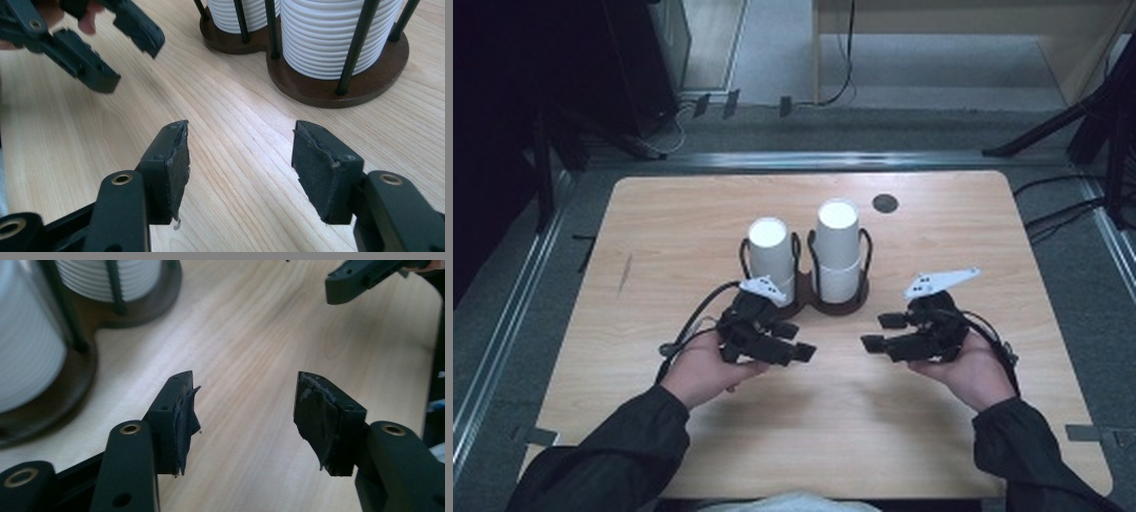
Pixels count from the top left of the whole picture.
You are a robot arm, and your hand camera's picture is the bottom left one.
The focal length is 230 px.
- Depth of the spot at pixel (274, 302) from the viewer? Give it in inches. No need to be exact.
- 9 in.
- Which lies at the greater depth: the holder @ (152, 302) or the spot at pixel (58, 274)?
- The holder @ (152, 302).
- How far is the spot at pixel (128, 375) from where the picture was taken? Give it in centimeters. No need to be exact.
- 16 cm.
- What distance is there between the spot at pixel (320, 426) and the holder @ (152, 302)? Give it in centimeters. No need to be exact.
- 15 cm.
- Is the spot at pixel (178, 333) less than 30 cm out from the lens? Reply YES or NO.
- YES.
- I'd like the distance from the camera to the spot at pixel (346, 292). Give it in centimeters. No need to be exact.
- 13 cm.
